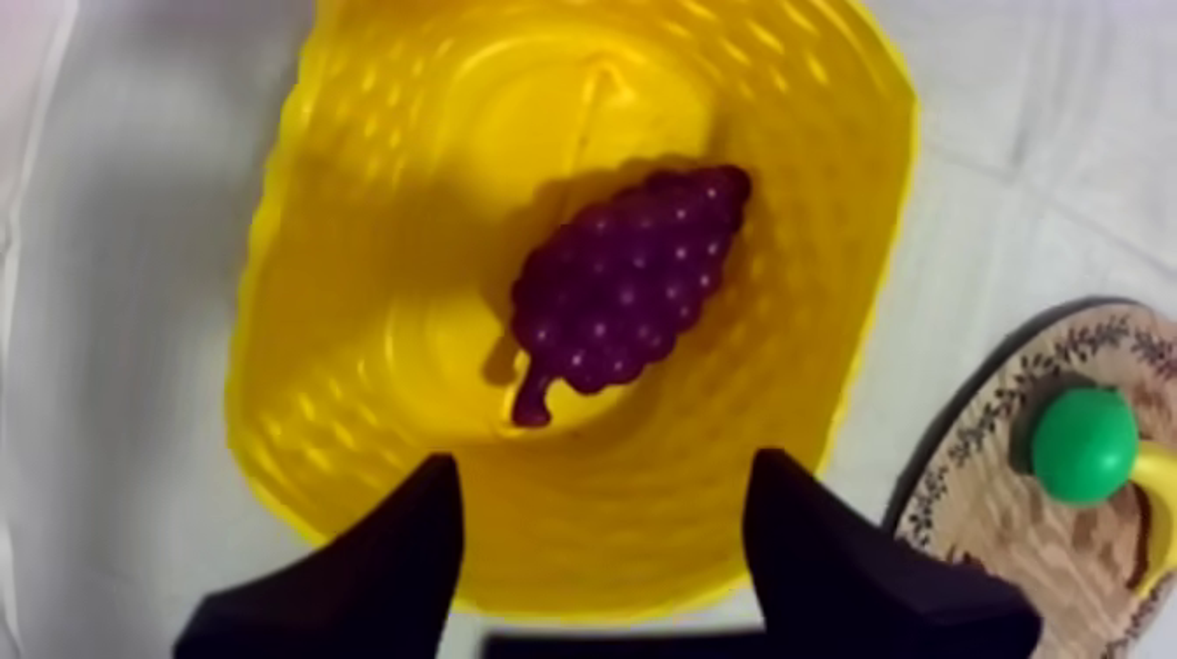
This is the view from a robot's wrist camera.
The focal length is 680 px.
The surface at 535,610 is 112 mm above the table.
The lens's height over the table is 303 mm.
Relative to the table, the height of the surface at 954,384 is 0 mm.
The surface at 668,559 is 94 mm above the table.
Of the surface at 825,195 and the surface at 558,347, the surface at 558,347 is lower.
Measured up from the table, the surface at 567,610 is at 112 mm.
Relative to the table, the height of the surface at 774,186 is 37 mm.
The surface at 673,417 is 23 mm above the table.
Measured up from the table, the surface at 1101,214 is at 0 mm.
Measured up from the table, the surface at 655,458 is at 35 mm.
